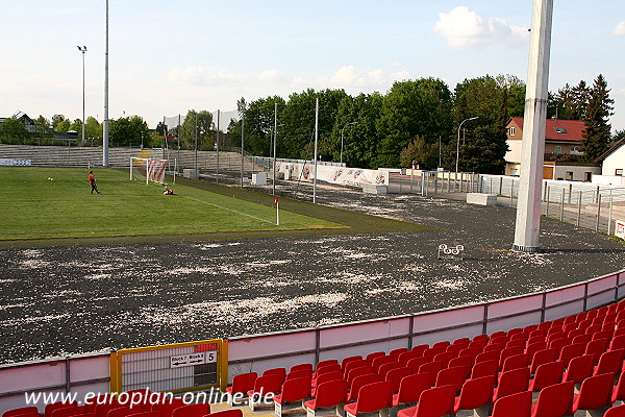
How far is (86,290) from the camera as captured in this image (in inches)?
728

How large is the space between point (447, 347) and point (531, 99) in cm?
1963

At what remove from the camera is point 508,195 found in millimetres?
63062

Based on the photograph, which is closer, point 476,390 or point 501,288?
point 476,390

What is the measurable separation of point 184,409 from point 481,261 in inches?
836

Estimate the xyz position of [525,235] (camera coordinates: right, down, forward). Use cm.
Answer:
(1058, 132, 2838)

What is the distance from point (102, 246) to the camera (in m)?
26.5

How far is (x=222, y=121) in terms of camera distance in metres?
76.8

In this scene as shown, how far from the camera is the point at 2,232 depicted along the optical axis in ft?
95.9

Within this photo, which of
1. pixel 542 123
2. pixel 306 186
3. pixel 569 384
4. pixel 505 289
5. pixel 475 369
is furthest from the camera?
pixel 306 186

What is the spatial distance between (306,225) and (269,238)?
5854 millimetres

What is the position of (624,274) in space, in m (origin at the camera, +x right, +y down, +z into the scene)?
(9.44, 2.00, 17.30)

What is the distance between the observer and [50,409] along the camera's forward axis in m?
7.30

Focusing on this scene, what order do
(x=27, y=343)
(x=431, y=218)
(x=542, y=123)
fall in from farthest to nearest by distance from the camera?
(x=431, y=218), (x=542, y=123), (x=27, y=343)

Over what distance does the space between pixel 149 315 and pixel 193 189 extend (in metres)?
45.8

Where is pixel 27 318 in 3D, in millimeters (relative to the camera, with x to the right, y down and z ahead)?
(-7680, 2963, 15406)

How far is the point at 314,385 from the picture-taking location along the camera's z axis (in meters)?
9.29

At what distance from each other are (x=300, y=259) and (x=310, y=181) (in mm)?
53274

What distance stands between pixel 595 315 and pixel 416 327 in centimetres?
511

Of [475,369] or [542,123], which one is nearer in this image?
[475,369]

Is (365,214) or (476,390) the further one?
(365,214)

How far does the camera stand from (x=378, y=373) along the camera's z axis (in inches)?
368

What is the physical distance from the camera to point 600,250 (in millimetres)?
29578
